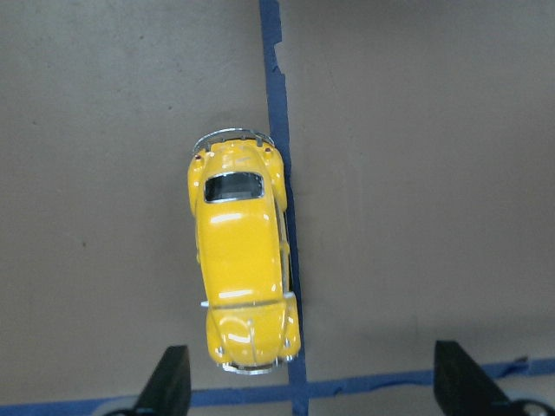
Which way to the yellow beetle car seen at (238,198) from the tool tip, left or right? left
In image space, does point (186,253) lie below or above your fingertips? above
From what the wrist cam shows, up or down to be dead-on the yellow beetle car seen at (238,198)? up
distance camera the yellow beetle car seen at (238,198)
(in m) 0.176
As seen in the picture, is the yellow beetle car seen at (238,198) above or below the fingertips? above
